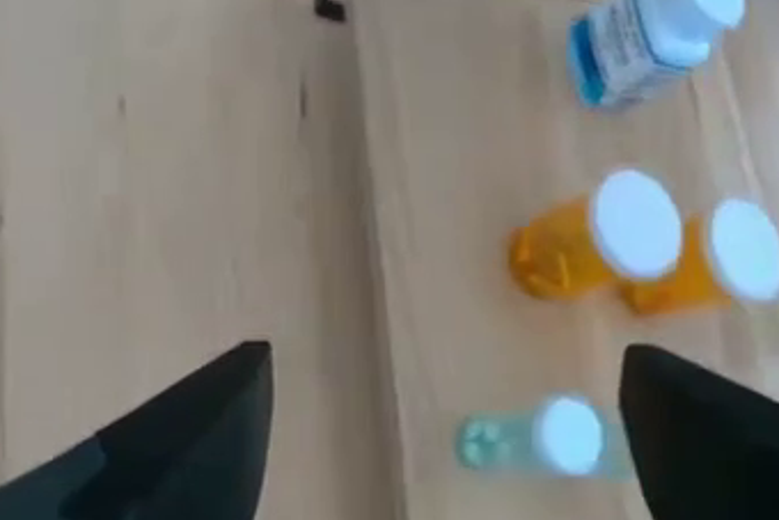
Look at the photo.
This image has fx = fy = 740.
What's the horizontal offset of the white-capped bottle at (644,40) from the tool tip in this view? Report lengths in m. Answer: I need to move sideways to line up with the white-capped bottle at (644,40), and the move is 0.114 m right.
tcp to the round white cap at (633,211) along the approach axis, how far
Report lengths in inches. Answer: Ignoring sideways offset, the round white cap at (633,211) is ahead of the fingertips along the tool axis by 7.5 in.
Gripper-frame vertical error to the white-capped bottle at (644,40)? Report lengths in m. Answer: The up/down move of the end effector in its own frame that lines it up with the white-capped bottle at (644,40) is 0.024 m up.
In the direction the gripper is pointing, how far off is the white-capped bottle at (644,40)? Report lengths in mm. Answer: Along the gripper's pointing direction, the white-capped bottle at (644,40) lies ahead of the fingertips by 270 mm.
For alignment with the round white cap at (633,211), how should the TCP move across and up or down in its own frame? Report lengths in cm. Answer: The in-plane displacement from the gripper axis to the round white cap at (633,211) amounts to 9.0 cm right and 3.7 cm down.
